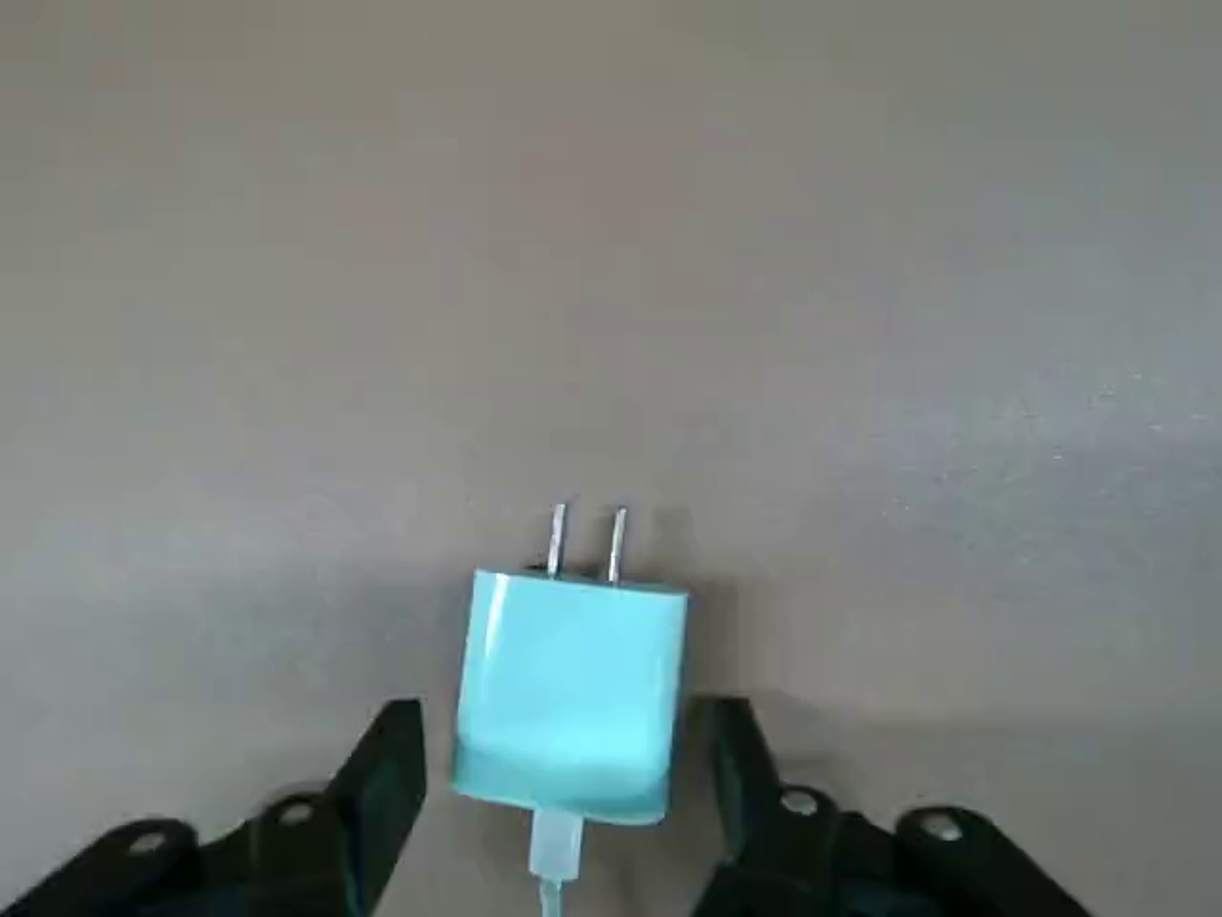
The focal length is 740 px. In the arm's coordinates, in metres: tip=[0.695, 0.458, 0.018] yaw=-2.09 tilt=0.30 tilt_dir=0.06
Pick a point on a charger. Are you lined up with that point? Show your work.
Charger: at (569, 700)
Going straight down, the gripper lands at: (573, 720)
Gap right in the picture ≈ 0.004 m
Gap up in the picture ≈ 0.008 m
Picture right, in the arm's axes = (cos(yaw), sin(yaw)) = (cos(-2.09), sin(-2.09)) = (-0.496, -0.868)
Picture up, in the arm's axes = (-sin(yaw), cos(yaw)) = (0.868, -0.496)
Move = gap right · picture right + gap up · picture up = 0.004 · (-0.496, -0.868) + 0.008 · (0.868, -0.496) = (0.005, -0.007) m
Target = tip + move = (0.695, 0.458) + (0.005, -0.007) = (0.700, 0.451) m
Length of the move = √(0.005² + (-0.007)²) = 0.009 m
Lined up (within 0.02 m)? 0.009 < 0.02, so yes
